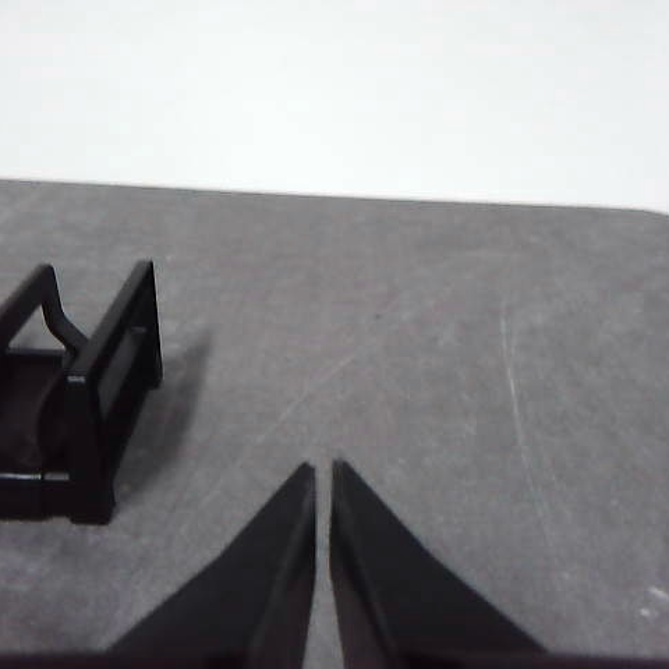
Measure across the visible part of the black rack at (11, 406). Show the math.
Physical span ~ 10.4 cm
Endpoints: (11, 515), (12, 292)
Span in pixels = sqrt((12 - 11)**2 + (515 - 292)**2) = 223 px
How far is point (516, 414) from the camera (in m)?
0.370
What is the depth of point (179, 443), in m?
0.332
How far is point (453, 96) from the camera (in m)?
0.662
